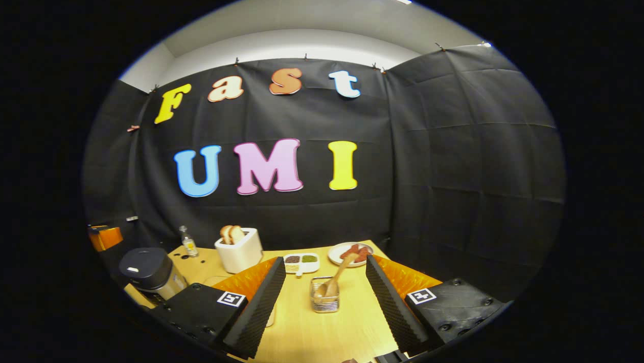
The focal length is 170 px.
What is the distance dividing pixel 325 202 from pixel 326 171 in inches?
7.87

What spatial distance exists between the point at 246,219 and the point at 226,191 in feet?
0.694

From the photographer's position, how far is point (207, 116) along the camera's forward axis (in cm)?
72.1

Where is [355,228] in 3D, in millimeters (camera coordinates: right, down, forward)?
(214, 340, 994)

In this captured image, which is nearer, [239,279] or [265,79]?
[239,279]

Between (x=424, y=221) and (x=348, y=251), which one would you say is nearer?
(x=348, y=251)

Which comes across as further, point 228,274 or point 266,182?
point 266,182

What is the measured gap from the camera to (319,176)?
0.927 metres

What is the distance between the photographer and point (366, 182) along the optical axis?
101.0 cm

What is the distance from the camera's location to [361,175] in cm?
100.1

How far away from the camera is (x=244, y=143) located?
801 mm

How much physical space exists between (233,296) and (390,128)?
1282mm

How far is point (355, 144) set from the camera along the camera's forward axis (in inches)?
39.06

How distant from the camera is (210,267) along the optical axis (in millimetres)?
522

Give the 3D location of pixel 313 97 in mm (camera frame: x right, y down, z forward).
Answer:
(-58, -606, 919)

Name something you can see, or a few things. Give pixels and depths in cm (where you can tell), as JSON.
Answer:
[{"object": "chopstick holder", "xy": [324, 299], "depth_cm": 31.4}, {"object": "wooden table", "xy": [322, 335]}]

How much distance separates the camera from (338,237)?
0.963 meters

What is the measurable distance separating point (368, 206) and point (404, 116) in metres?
0.785
